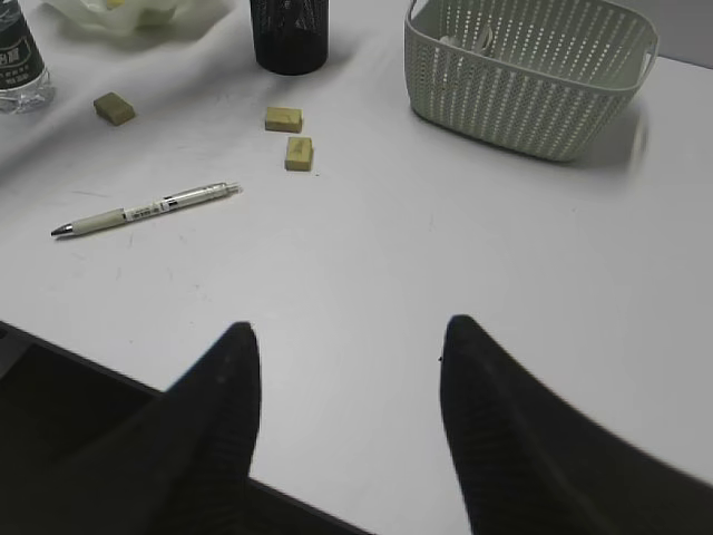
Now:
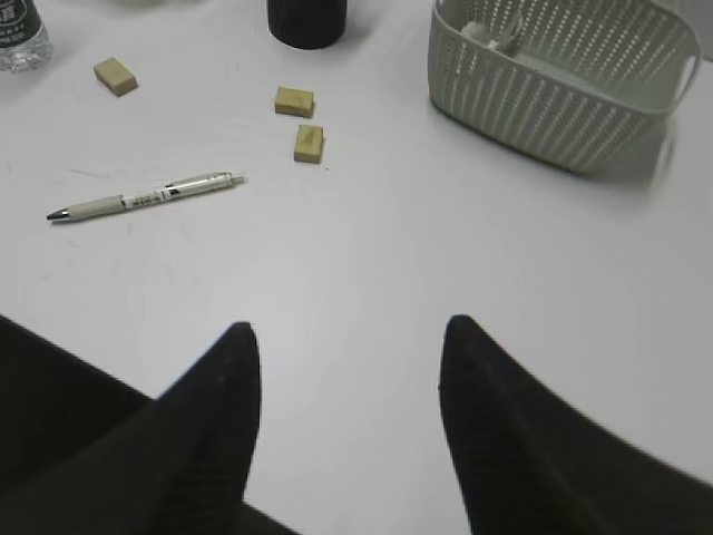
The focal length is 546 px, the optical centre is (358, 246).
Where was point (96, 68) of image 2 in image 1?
[95, 102]
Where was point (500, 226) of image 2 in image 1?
[488, 214]
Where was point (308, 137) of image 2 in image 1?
[297, 147]
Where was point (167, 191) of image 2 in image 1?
[166, 202]
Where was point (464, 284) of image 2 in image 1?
[457, 268]
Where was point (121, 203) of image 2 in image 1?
[122, 216]
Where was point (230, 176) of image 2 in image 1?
[225, 186]
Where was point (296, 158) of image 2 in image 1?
[288, 167]
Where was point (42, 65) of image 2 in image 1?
[45, 105]
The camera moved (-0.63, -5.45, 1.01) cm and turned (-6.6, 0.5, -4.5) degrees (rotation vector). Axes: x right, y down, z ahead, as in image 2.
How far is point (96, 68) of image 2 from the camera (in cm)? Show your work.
In image 1: (95, 102)
Lens distortion: small
Corrected for the turn = (95, 102) rotated by (6.6, -0.5, 4.5) degrees = (93, 10)
Disparity in y = 10 - 68 = -58 px
Pixels from centre = 10 - 246 = -236 px
Depth = (focal length * move down - pixels from centre * move ahead) / disparity = (546 * (-5.45) - (-236) * 1.01) / (-58) = (-2975.7 - (-238.36)) / (-58) = -2737.34 / (-58) = 47.2 cm
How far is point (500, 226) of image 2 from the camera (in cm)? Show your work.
In image 1: (488, 214)
Lens distortion: small
Corrected for the turn = (488, 214) rotated by (6.6, -0.5, 4.5) degrees = (489, 161)
Disparity in y = 161 - 226 = -65 px
Pixels from centre = 161 - 246 = -85 px
Depth = (focal length * move down - pixels from centre * move ahead) / disparity = (546 * (-5.45) - (-85) * 1.01) / (-65) = (-2975.7 - (-85.85)) / (-65) = -2889.85 / (-65) = 44.5 cm
